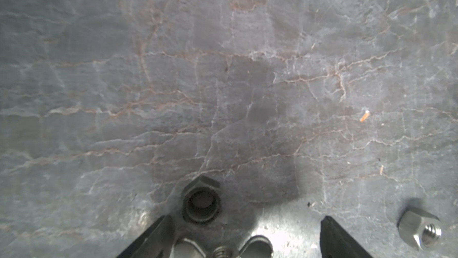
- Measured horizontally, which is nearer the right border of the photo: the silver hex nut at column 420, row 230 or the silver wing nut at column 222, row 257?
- The silver hex nut.
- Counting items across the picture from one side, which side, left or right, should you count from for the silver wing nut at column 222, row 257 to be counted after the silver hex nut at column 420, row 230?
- Right.
